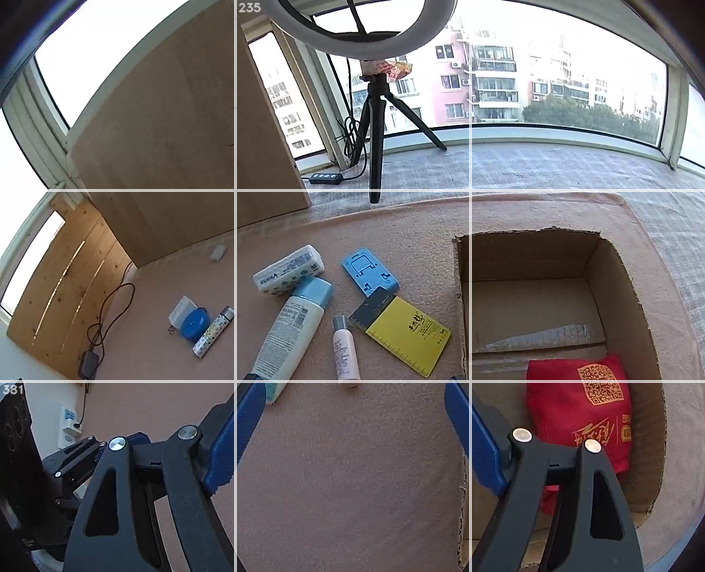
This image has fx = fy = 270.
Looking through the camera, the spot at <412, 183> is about 388 mm away.
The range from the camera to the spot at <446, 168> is 389 mm.
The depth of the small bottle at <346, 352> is 245 mm.
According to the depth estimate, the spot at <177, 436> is 63 mm from the camera.
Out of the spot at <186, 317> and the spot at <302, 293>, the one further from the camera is the spot at <186, 317>.
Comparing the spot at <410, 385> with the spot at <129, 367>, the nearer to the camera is the spot at <410, 385>.
